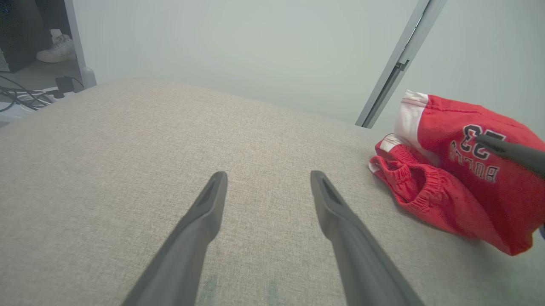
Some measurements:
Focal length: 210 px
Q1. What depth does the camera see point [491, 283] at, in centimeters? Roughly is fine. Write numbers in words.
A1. Twenty-one centimetres

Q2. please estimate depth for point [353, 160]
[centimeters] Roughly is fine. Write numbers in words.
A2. Thirty-two centimetres

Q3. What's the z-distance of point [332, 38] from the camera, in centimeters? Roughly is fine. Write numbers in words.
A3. Sixty-one centimetres

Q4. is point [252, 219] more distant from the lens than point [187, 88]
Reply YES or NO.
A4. NO

